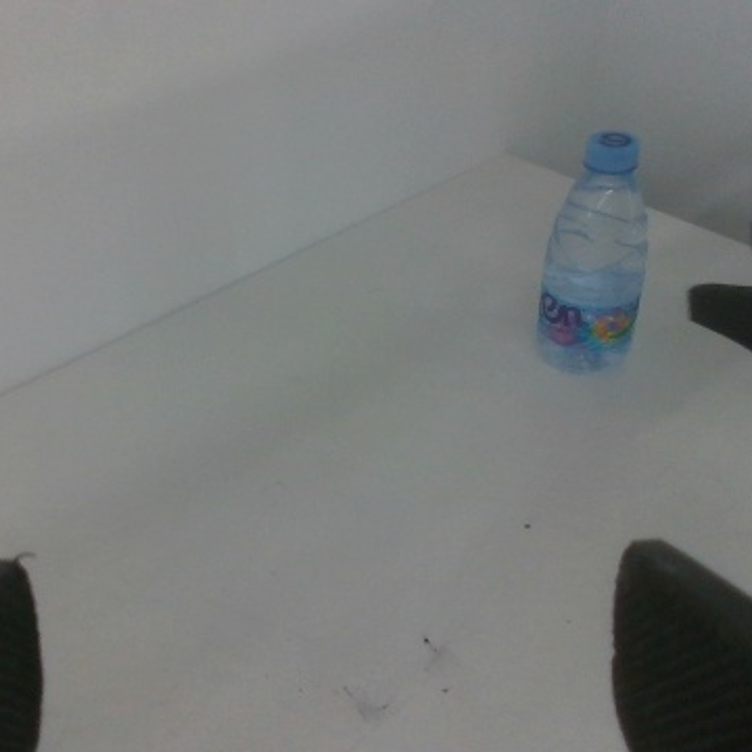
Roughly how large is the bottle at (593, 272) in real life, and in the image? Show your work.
Real size ≈ 16.5 cm
Endpoints: (574, 371), (622, 131)
Size in pixels = √((622 - 574)² + (371 - 131)²) = 245 px
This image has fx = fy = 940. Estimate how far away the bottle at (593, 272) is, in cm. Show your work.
Distance = focal length · real size / size in pixels = 940 · 16.5 / 245 = 63.3 cm
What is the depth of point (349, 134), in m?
0.807
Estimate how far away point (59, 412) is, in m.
0.684
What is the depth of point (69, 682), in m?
0.500
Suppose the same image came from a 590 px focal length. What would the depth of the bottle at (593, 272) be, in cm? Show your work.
Distance = focal length · real size / size in pixels = 590 · 16.5 / 245 = 39.7 cm
